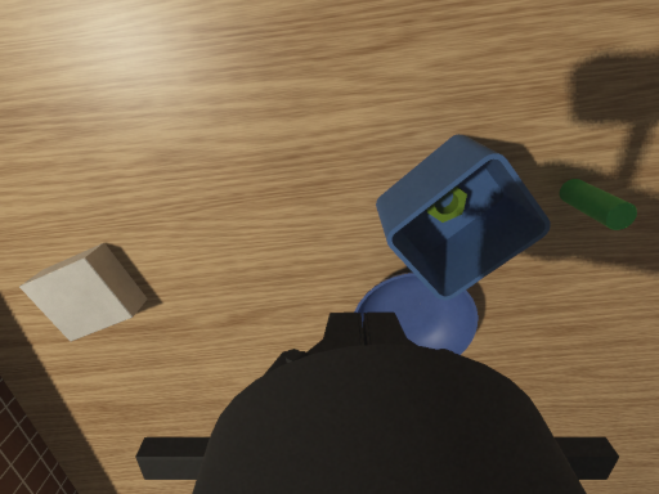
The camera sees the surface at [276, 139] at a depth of 33 centimetres.
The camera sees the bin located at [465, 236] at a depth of 35 centimetres.
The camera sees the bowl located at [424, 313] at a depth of 40 centimetres.
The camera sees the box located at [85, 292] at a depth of 36 centimetres.
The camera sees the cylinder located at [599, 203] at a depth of 29 centimetres.
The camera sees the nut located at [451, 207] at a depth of 34 centimetres.
